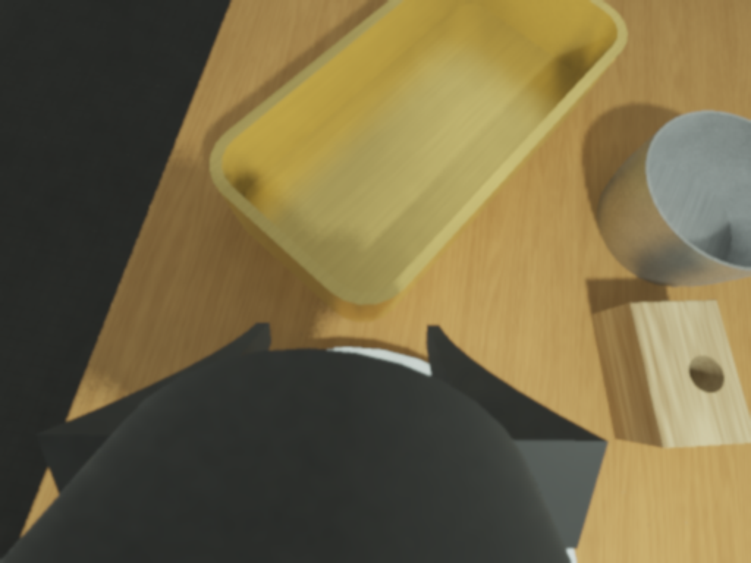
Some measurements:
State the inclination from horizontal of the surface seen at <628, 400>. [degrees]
approx. 90 degrees
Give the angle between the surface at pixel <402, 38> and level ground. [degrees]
approx. 90 degrees
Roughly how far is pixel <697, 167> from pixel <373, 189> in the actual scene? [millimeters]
approx. 221 mm
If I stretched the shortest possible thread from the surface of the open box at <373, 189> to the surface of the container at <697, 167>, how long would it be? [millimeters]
approx. 46 mm
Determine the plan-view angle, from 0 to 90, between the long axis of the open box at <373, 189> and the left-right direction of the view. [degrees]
approx. 48 degrees
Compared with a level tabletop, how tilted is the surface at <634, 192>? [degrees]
approx. 89 degrees
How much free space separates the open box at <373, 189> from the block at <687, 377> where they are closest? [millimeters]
approx. 94 mm
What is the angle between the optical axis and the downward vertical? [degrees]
approx. 16 degrees
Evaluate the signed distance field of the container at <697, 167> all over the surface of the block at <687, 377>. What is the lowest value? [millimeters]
approx. 12 mm
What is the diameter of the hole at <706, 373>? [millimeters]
approx. 19 mm
